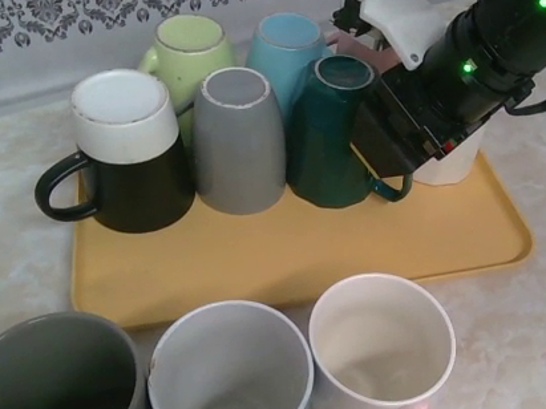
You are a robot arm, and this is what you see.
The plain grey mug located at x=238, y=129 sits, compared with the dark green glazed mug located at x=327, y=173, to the left in the photo.
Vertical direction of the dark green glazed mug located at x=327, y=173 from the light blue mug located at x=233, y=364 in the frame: up
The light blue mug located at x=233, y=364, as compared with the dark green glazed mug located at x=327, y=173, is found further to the left in the image.
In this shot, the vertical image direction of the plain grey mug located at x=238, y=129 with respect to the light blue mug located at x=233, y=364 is up.
